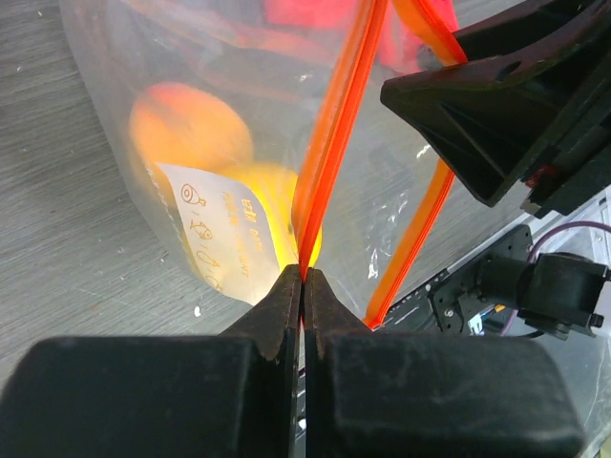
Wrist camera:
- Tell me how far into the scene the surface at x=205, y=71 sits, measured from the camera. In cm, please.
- 32.0 centimetres
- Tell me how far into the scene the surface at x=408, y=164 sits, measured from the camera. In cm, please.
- 43.1 centimetres
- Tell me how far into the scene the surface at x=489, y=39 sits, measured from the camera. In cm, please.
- 16.5 centimetres
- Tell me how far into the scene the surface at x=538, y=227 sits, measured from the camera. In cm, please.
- 55.6 centimetres
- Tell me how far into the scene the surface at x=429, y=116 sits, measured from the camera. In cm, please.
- 17.9 centimetres
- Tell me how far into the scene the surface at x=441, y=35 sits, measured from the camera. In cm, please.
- 15.9 centimetres
